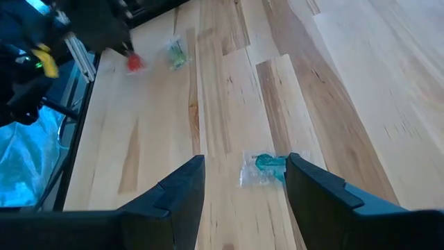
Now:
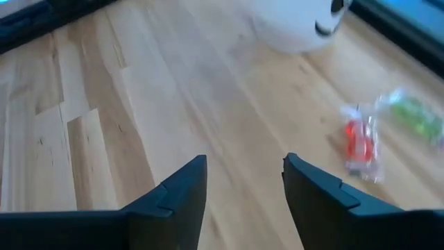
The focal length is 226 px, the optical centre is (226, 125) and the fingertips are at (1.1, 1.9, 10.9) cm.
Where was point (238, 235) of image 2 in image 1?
out of view
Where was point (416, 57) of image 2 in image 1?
out of view
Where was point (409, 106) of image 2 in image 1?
out of view
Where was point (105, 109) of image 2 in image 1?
[297, 55]
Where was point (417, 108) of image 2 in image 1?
out of view
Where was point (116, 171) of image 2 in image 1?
[316, 117]
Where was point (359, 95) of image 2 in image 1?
out of view
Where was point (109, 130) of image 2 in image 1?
[305, 77]
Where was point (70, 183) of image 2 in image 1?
[264, 122]
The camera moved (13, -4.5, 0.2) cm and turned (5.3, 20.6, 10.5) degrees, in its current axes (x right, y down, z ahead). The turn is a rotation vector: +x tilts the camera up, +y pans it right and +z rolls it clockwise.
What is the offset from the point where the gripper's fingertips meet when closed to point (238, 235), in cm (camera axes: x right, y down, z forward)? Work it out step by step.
In image 1: out of view, so can't triangulate
Depth ≈ 20.2 cm
Right of the camera = (x - centre x) · depth / focal length = (238 - 226) · 20.2 / 226 = 1.1 cm
Down from the camera = (y - centre y) · depth / focal length = (235 - 125) · 20.2 / 226 = 9.8 cm
From the fingertips = (right, down, depth) - fingertips = (1.1, 9.8, 20.2) - (1.1, 1.9, 10.9) = (0.0, 7.9, 9.3) cm
Would the fingertips close on that exact spot? no
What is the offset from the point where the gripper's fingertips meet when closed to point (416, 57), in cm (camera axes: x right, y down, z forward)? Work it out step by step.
In image 1: out of view, so can't triangulate
Depth ≈ 25.2 cm
Right of the camera ≈ 21.5 cm
Down from the camera ≈ -7.6 cm
From the fingertips = (right, down, depth) - fingertips = (21.5, -7.6, 25.2) - (1.1, 1.9, 10.9) = (20.4, -9.5, 14.3) cm
Would the fingertips close on that exact spot? no
